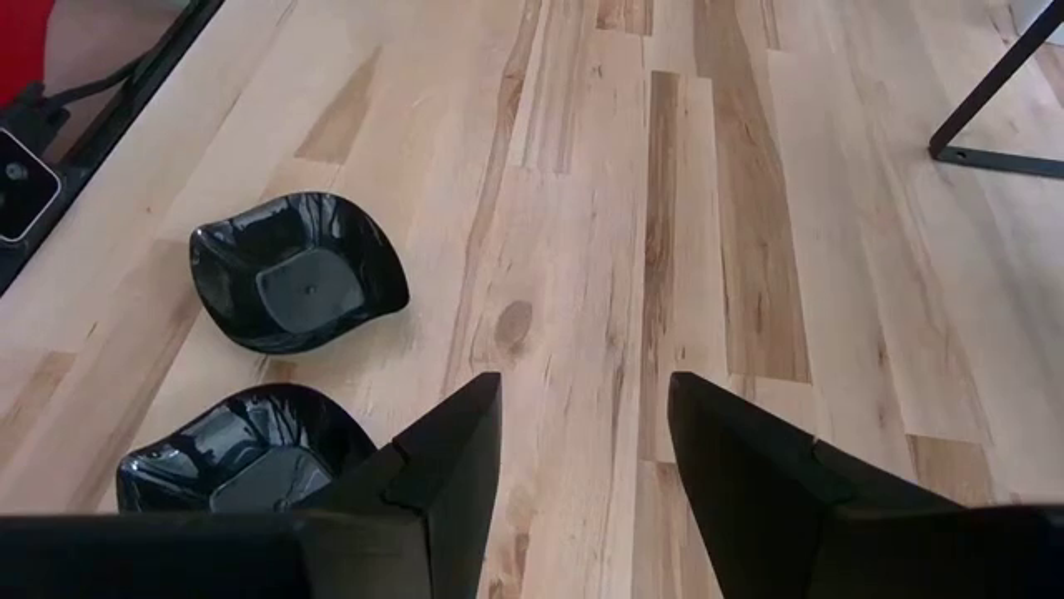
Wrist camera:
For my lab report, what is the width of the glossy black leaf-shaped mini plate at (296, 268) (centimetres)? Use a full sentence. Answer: Side to side, the width of the glossy black leaf-shaped mini plate at (296, 268) is about 8.6 centimeters.
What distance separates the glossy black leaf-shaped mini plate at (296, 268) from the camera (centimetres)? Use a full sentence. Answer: Along the camera's viewing axis, the glossy black leaf-shaped mini plate at (296, 268) is 27.9 centimeters out.
